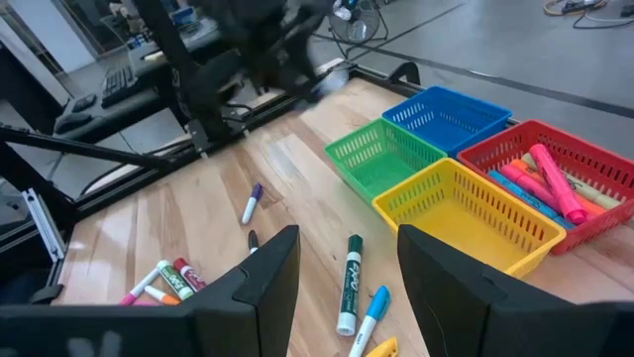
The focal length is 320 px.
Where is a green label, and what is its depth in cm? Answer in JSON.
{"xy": [353, 268], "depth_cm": 36.1}
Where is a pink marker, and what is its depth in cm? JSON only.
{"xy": [576, 214], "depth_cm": 31.0}
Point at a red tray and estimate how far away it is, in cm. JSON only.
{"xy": [595, 165], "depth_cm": 34.7}
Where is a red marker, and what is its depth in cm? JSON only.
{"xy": [188, 273], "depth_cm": 43.5}
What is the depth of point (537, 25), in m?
2.767
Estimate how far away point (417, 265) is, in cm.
8.8
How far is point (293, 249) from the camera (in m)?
0.088
